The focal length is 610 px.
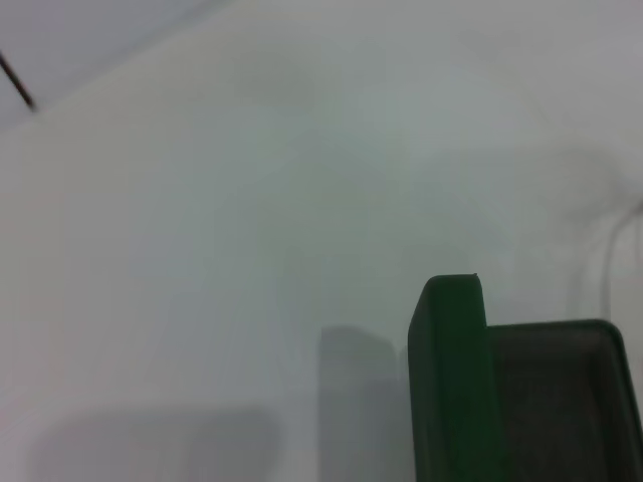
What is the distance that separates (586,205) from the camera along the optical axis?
1.094ft

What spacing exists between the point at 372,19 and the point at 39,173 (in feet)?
0.746

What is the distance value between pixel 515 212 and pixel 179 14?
0.827 ft

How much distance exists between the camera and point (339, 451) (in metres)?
0.286

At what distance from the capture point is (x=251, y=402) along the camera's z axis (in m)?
0.298

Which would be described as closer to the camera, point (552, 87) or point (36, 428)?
point (36, 428)

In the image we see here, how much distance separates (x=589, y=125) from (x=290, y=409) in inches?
9.20

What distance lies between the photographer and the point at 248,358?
308mm

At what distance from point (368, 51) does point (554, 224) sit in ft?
0.515

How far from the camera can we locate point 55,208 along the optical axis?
35.2 cm

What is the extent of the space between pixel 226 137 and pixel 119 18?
0.385 ft

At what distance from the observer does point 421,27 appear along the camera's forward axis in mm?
394

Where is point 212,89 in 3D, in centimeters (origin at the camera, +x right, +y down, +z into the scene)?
(-6.4, -9.6, 38.2)

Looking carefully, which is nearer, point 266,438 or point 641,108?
point 266,438

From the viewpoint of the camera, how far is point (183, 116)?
37.4 centimetres

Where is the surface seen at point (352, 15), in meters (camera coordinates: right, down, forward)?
(0.024, -0.149, 0.401)

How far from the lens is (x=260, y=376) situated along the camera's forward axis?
0.995ft

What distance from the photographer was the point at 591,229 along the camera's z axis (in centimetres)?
32.7

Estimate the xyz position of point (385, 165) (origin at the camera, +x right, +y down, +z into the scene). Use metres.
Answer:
(0.040, -0.045, 0.351)

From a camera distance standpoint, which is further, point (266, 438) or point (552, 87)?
point (552, 87)

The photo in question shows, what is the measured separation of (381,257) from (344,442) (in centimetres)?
9.7
